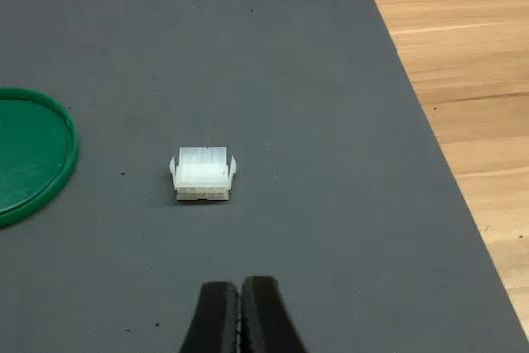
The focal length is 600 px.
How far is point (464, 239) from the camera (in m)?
0.267
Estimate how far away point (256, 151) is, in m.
0.307
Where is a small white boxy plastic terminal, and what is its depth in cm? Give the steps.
Location: (202, 176)
Opposite edges: (171, 173), (234, 173)
Span in the image = 234 − 171 = 63 px
Actual span ≈ 3.1 cm
Depth = focal length × actual span ÷ span in the image = 600 × 3.1 ÷ 63 = 29.5 cm
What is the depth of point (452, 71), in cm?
33.6
